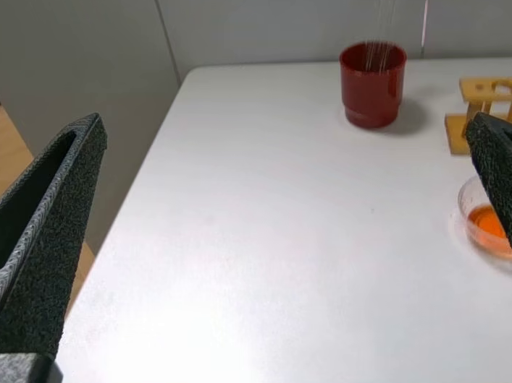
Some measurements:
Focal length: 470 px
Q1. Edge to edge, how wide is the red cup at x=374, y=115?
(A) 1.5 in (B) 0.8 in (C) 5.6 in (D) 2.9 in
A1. D

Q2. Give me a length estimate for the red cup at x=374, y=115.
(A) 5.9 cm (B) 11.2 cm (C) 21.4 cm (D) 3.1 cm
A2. B

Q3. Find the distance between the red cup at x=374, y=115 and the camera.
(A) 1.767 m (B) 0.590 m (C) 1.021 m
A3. B

